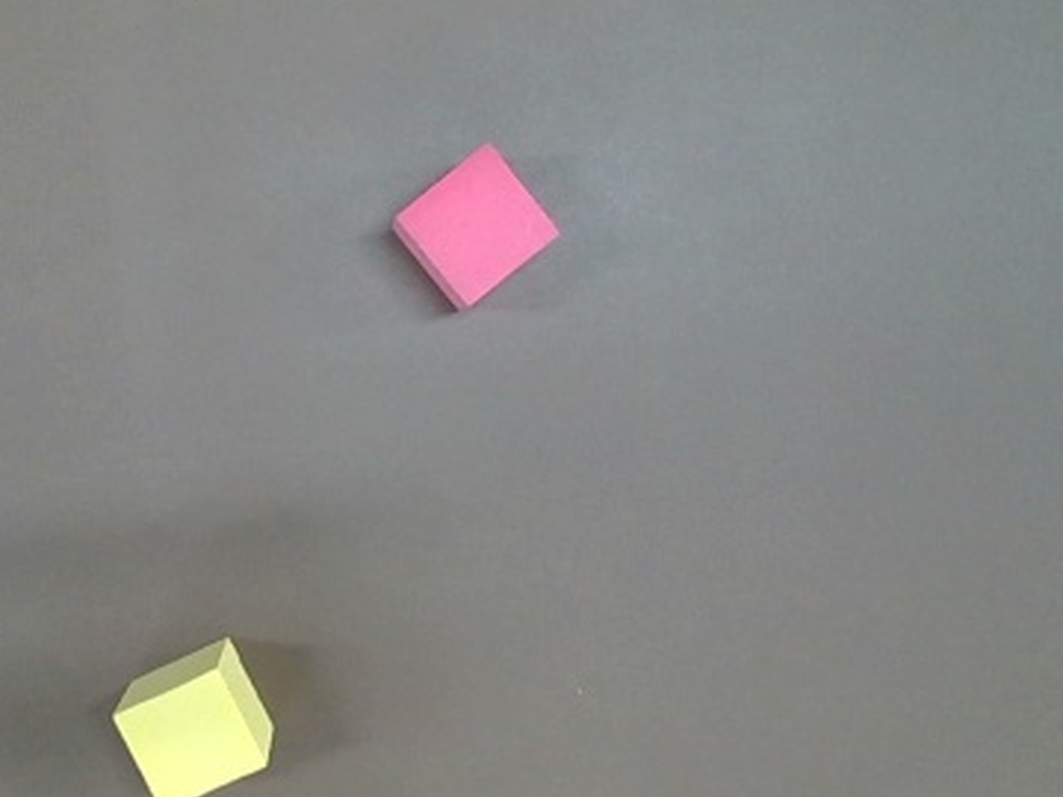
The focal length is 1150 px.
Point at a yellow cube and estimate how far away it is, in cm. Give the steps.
Position in the image: (196, 727)
Opposite edges: (133, 757), (254, 697)
Span in pixels = √((254 - 133)² + (757 - 697)²) = 135 px
Actual span ≈ 7.1 cm
Depth = focal length · actual span / span in pixels = 1150 · 7.1 / 135 = 60.5 cm
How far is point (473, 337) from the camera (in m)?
0.633
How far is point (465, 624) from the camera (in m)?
0.651
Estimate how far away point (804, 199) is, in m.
0.623
